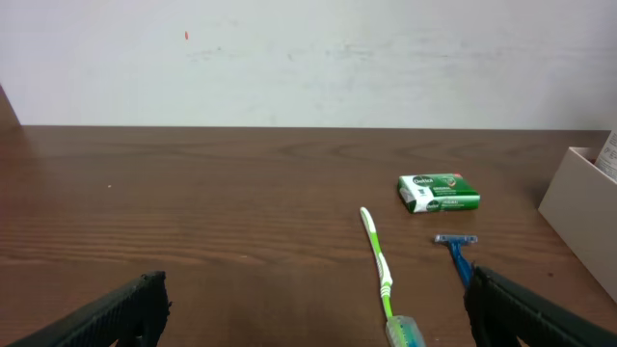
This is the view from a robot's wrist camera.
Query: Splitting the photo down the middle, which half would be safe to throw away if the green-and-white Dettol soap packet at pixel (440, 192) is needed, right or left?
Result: left
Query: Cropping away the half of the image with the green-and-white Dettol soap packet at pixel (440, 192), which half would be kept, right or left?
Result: left
